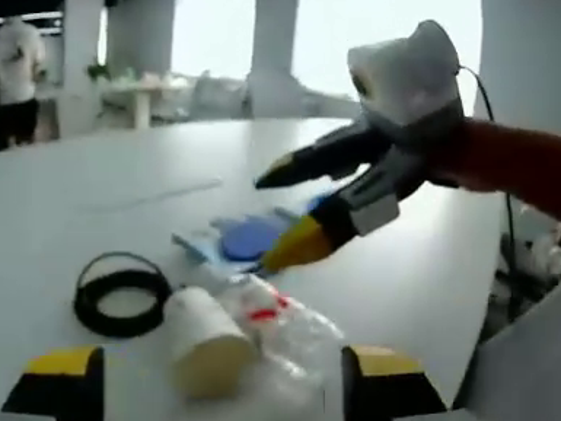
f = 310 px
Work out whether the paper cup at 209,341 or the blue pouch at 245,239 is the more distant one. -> the blue pouch
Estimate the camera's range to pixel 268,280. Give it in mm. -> 391 mm
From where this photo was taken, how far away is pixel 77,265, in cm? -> 33.5 cm
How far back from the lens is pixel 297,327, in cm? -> 26.7 cm
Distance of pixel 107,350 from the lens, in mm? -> 238 mm
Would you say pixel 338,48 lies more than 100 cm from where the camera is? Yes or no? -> yes
